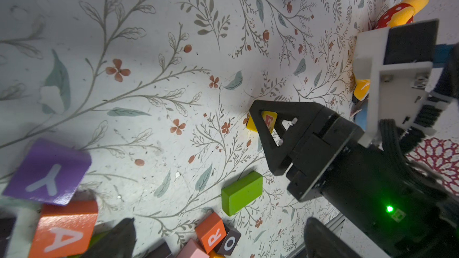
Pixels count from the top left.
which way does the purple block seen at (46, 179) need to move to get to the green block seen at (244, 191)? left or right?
Right.
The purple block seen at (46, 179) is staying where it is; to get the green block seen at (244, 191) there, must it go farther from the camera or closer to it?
Closer.
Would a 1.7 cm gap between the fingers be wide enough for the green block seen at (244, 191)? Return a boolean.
False
